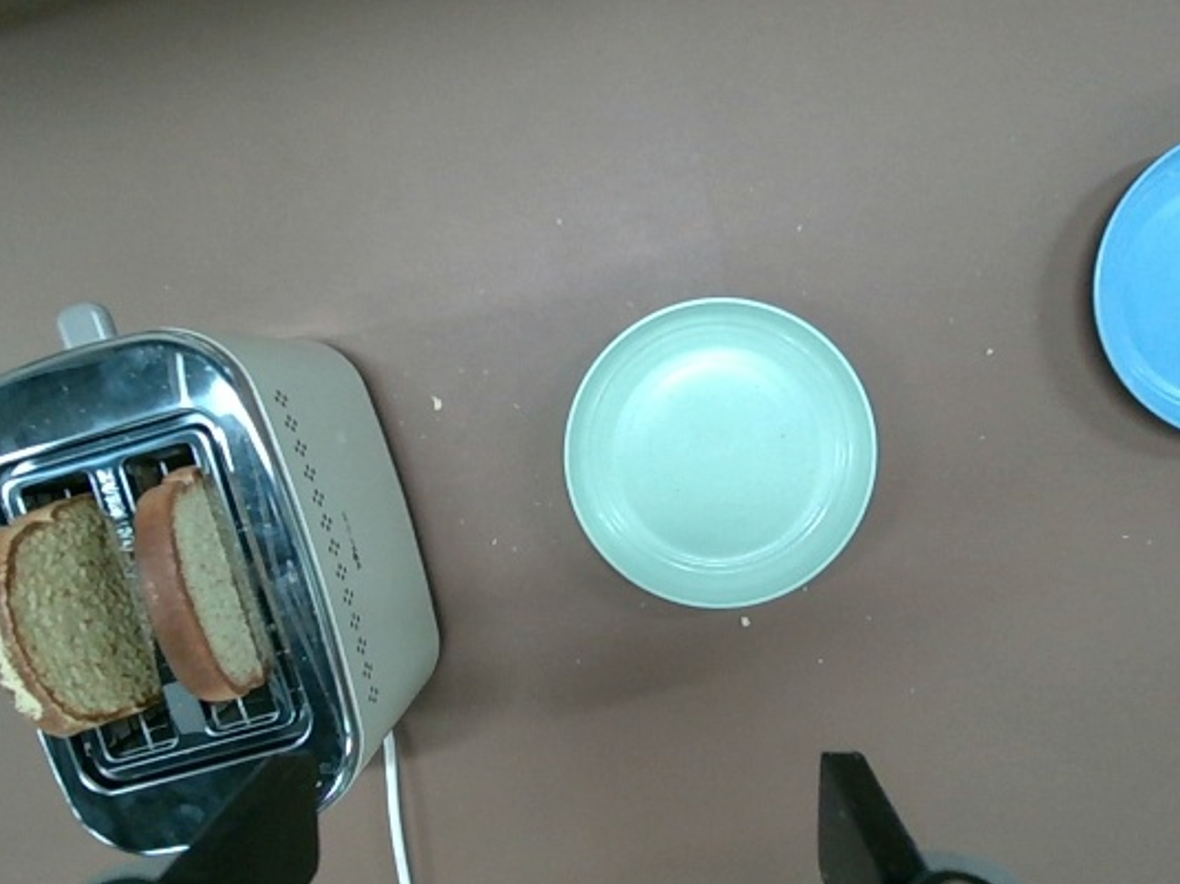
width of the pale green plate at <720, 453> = 20.1 centimetres.
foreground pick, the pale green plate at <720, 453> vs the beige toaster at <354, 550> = The beige toaster.
